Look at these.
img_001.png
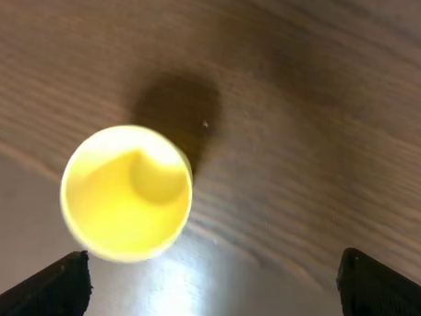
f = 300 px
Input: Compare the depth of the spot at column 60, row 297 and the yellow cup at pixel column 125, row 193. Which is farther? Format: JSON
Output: {"answer": "yellow cup at pixel column 125, row 193"}
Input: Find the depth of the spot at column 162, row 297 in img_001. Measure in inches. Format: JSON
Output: {"answer_in": 10.4}
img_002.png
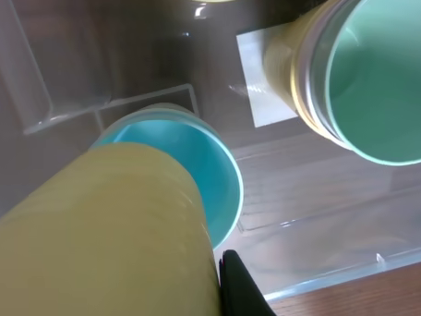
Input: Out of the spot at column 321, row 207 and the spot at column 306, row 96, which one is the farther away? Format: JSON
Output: {"answer": "spot at column 321, row 207"}
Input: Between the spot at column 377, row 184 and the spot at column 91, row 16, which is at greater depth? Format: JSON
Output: {"answer": "spot at column 377, row 184"}
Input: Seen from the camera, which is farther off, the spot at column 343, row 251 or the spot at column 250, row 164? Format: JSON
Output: {"answer": "spot at column 343, row 251"}
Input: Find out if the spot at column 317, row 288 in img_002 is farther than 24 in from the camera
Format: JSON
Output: {"answer": false}
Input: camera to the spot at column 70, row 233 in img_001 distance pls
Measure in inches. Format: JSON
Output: {"answer_in": 10.5}
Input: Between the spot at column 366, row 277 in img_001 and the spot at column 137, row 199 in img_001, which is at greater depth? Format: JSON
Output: {"answer": "spot at column 137, row 199 in img_001"}
